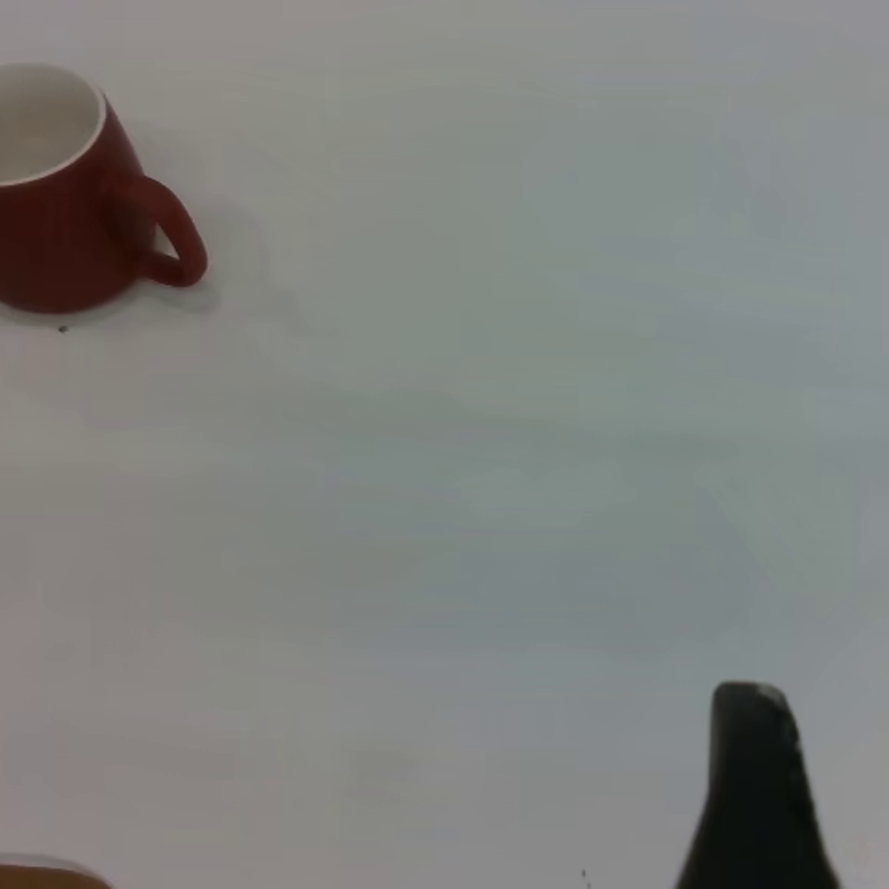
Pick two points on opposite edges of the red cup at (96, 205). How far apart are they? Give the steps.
True size ≈ 10.2 cm
Endpoints: (96, 87), (96, 304)
Apparent size = 304 - 87 = 217 px
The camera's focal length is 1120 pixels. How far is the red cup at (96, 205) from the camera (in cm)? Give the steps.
Depth = focal length · true size / apparent size = 1120 · 10.2 / 217 = 52.6 cm
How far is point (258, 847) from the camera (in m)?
0.442
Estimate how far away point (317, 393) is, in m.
0.544
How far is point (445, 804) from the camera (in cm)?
45.6
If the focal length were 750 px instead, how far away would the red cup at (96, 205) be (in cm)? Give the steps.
Depth = focal length · true size / apparent size = 750 · 10.2 / 217 = 35.3 cm
